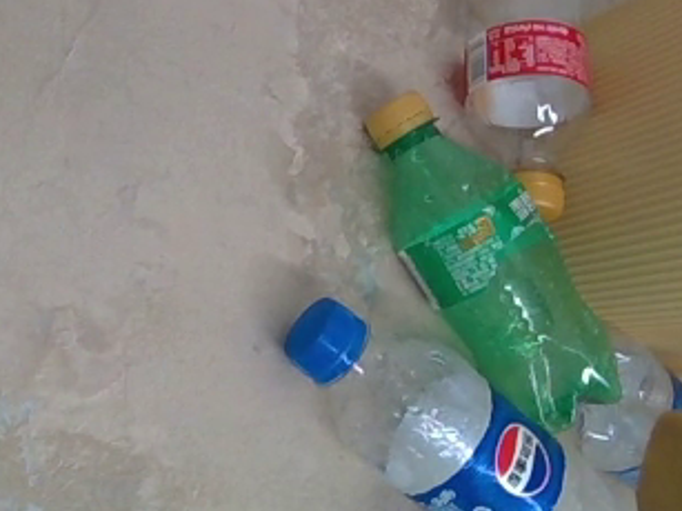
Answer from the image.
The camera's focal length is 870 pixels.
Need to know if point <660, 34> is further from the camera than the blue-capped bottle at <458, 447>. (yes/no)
yes
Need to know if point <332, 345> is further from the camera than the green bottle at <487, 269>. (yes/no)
no
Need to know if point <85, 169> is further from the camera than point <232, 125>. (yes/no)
no
